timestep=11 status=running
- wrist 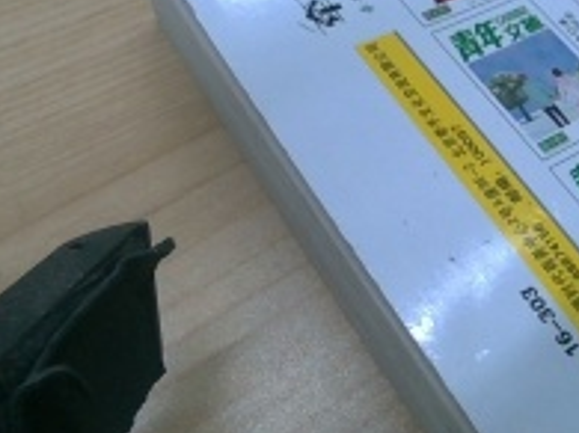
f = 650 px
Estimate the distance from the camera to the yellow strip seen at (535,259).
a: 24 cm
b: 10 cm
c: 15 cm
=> b
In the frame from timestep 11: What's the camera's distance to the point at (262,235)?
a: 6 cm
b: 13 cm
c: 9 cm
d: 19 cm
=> b
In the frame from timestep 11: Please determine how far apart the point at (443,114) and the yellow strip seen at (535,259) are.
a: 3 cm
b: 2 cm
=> a
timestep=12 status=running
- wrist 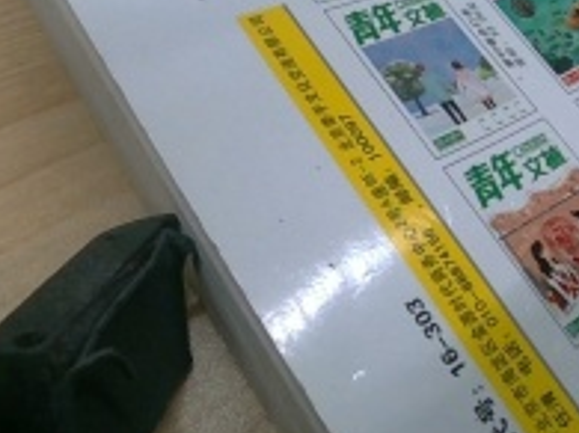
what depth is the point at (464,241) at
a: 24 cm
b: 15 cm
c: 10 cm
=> c
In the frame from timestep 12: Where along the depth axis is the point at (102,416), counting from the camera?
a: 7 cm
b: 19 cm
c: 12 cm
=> a
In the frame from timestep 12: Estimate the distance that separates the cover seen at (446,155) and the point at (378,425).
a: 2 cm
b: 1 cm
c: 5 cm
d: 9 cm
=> c
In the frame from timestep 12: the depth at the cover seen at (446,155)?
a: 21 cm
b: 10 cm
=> b
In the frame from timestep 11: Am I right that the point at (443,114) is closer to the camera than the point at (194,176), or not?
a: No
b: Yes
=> b
